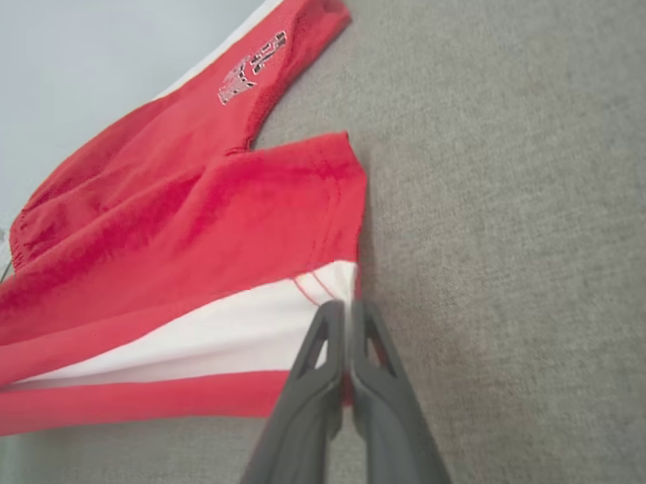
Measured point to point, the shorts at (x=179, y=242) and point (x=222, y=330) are 8.3 cm apart.
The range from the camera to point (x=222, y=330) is 18.6 cm.
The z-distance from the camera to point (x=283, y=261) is 20.7 cm.
